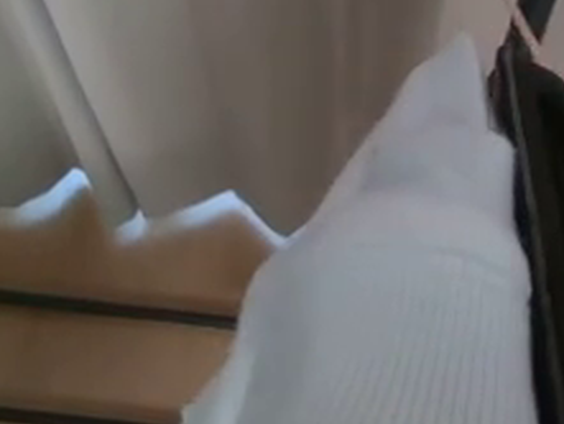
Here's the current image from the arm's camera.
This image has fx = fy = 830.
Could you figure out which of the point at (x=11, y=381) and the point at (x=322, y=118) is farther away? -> The point at (x=11, y=381)
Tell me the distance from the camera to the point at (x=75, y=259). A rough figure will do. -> About 1382 mm
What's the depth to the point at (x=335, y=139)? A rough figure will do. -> About 1169 mm
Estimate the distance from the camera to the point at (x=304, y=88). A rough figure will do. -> About 1024 mm
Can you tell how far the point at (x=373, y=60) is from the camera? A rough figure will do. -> About 980 mm
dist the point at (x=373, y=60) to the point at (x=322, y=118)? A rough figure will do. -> About 149 mm
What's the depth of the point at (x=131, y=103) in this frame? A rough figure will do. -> About 1076 mm
